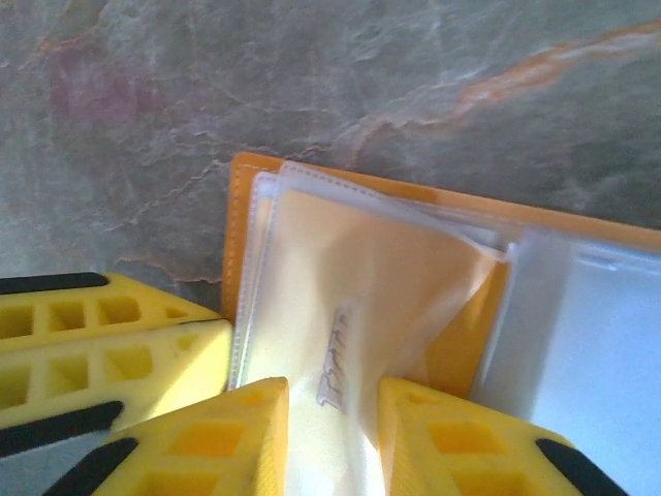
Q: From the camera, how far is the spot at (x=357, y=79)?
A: Around 9.6 cm
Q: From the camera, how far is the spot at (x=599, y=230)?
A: Around 7.2 cm
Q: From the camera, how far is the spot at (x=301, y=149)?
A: Around 10.6 cm
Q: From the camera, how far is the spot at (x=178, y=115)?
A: Around 13.2 cm
